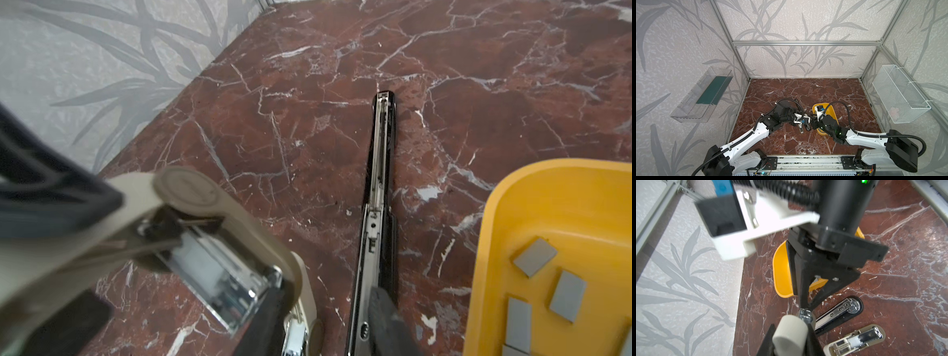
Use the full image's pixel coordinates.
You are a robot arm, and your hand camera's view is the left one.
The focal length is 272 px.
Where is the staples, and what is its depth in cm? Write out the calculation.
Location: (570, 294)
Endpoints: (561, 316), (575, 275)
Size in pixels = √((575 − 561)² + (316 − 275)²) = 43 px
Real size ≈ 2.7 cm
Depth = focal length × real size / size in pixels = 272 × 2.7 / 43 = 17.1 cm
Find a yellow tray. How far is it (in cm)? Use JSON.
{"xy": [491, 236], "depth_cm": 15.6}
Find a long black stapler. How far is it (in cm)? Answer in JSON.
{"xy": [379, 151], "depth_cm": 26.9}
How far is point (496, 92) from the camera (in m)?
0.296
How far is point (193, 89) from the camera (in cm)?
57.6
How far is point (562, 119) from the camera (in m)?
0.252
